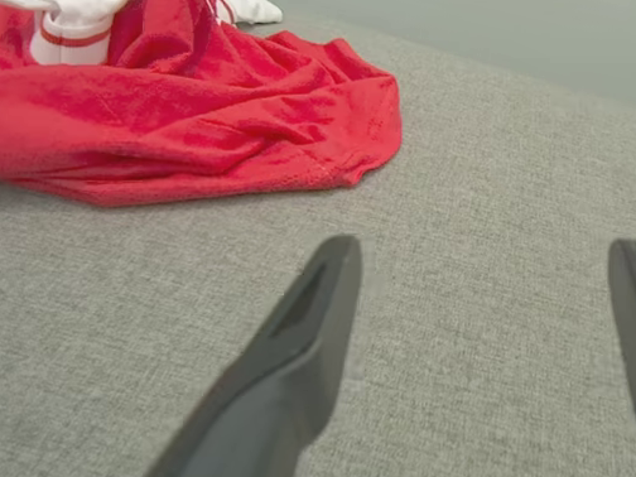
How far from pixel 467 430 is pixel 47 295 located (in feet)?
0.466

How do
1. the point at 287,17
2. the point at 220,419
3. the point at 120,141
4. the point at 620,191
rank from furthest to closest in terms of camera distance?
the point at 287,17
the point at 620,191
the point at 120,141
the point at 220,419

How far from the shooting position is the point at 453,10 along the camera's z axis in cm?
68.5

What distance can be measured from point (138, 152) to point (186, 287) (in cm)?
5.6

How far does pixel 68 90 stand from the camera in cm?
26.2

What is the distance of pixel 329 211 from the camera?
10.22 inches

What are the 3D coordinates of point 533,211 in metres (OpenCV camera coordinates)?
(0.098, -0.013, 0.268)

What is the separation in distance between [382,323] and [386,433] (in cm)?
4.2

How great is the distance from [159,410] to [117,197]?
0.089m

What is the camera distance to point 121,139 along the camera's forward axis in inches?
9.57

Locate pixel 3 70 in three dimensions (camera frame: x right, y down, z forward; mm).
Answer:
(-124, -69, 281)

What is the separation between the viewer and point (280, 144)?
0.908 feet

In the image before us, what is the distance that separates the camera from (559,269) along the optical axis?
239mm

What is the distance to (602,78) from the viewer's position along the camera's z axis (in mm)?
662

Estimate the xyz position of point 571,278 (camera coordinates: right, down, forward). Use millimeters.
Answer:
(103, 16, 237)

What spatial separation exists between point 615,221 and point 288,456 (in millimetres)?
240

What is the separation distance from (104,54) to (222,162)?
0.234ft

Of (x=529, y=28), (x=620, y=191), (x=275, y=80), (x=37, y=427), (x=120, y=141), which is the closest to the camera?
(x=37, y=427)

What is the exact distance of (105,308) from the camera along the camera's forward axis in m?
0.221

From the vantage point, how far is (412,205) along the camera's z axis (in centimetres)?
26.5

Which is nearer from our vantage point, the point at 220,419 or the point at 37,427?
the point at 220,419

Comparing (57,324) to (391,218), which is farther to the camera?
(391,218)

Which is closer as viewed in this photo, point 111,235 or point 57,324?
point 57,324
